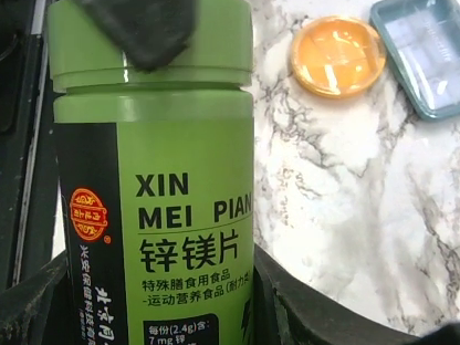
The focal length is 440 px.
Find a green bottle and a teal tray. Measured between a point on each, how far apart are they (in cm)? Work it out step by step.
Green bottle: pixel (155, 144), depth ~ 8.7 cm
Teal tray: pixel (445, 69), depth ~ 34.4 cm
Gap across the image ~ 23.3 cm
Depth gap = 34.4 - 8.7 = 25.7 cm
Straight-line distance = sqrt(gap across the image**2 + depth gap**2) = sqrt(23.3**2 + 25.7**2) = 34.7 cm
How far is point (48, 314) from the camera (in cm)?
9.7
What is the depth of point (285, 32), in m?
0.389
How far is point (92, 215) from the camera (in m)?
0.094
